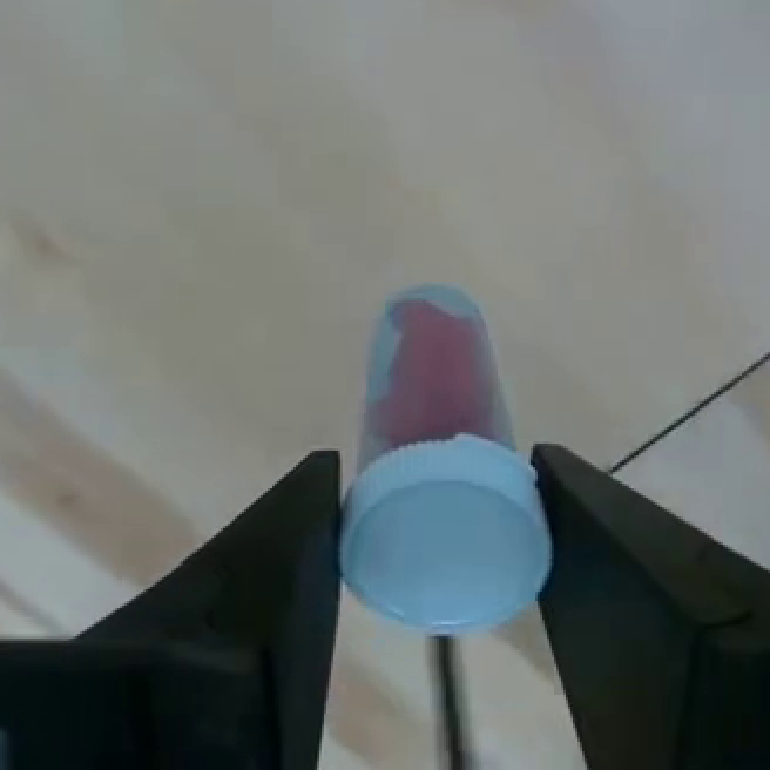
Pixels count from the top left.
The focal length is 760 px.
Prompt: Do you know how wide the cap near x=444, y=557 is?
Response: 2.5 cm.

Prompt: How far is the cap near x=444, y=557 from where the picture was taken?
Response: 9.2 cm.

